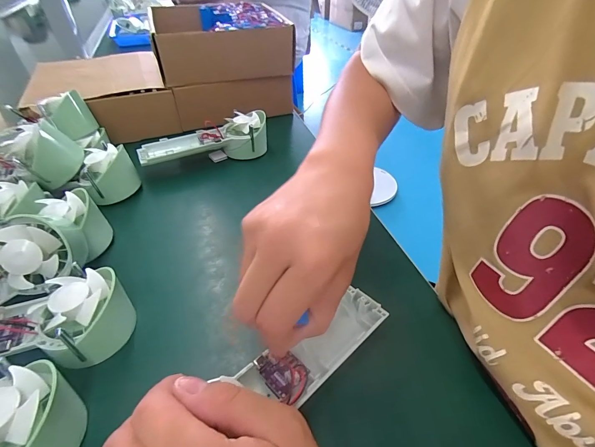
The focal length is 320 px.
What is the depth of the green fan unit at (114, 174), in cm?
38.6
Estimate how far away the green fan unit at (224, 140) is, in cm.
45.0
